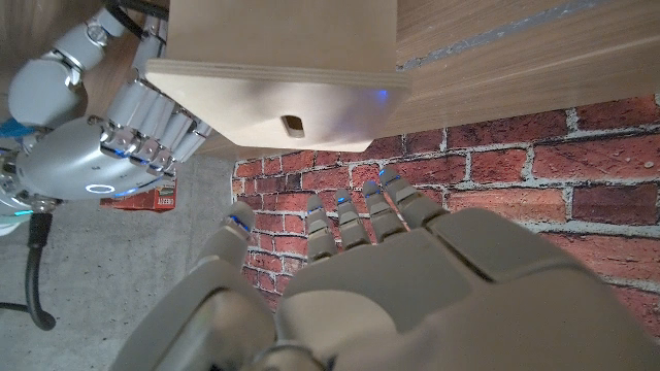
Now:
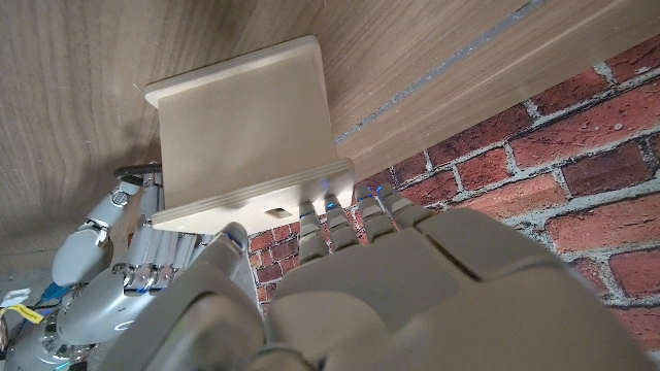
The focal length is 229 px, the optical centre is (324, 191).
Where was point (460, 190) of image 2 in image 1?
[466, 179]
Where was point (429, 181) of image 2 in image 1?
[438, 161]
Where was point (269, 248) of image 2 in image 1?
[255, 179]
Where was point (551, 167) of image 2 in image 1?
[564, 184]
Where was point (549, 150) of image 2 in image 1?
[570, 167]
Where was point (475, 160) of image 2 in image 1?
[493, 154]
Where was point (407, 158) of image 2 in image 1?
[424, 130]
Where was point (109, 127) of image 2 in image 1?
out of view
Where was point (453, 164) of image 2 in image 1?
[468, 151]
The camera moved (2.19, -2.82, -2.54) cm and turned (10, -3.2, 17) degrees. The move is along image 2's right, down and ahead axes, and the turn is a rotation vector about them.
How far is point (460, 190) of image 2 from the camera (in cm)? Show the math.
Match in image 1: (466, 179)
Lens distortion: small
Corrected for the turn = (466, 179) rotated by (-10, 3.2, -17) degrees = (478, 175)
Shift in x = 478 − 460 = 18 px
Pixels from centre = 478 − 324 = 154 px
Depth = (focal length × move right − pixels from centre × move ahead) ÷ shift = (229 × 2.19 − 154 × (-2.54)) ÷ 18 = (501.51 − (-391.16)) ÷ 18 = 892.67 ÷ 18 = 49.6 cm
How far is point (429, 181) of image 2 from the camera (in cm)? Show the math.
Match in image 1: (438, 161)
Lens distortion: small
Corrected for the turn = (438, 161) rotated by (-10, 3.2, -17) degrees = (444, 166)
Shift in x = 444 − 429 = 15 px
Pixels from centre = 444 − 324 = 120 px
Depth = (focal length × move right − pixels from centre × move ahead) ÷ shift = (229 × 2.19 − 120 × (-2.54)) ÷ 15 = (501.51 − (-304.8)) ÷ 15 = 806.31 ÷ 15 = 53.8 cm
